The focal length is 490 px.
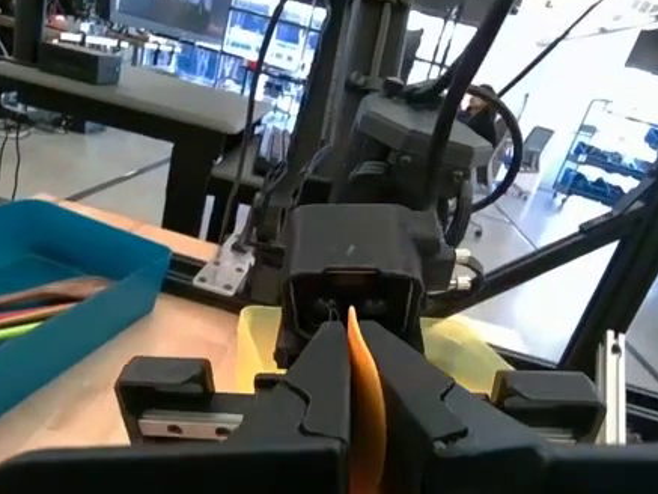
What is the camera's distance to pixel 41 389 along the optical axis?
0.29 meters

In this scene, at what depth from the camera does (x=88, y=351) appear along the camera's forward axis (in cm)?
31.8

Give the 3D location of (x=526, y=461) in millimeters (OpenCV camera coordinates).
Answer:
(15, 17, 38)

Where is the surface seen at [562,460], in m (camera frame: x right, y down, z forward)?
(0.017, 0.015, 0.036)

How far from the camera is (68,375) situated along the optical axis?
0.984 ft

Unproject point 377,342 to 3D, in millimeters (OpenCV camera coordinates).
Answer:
(9, 18, 93)

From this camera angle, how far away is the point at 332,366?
0.08 meters

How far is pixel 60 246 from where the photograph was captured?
410mm

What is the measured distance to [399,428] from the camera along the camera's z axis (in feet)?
0.23

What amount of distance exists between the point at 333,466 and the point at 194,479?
0.034 feet

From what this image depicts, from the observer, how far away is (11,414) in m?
0.27

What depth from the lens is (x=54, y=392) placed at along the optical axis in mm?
286

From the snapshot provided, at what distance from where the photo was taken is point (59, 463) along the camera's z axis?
0.03 m
